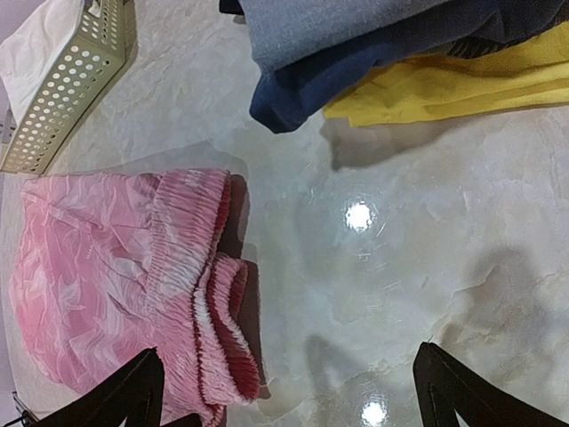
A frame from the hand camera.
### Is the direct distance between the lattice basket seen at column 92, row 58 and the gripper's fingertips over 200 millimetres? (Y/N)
Y

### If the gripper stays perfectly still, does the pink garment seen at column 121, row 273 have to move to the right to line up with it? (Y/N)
Y

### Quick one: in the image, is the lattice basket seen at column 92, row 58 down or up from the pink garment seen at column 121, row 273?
Up

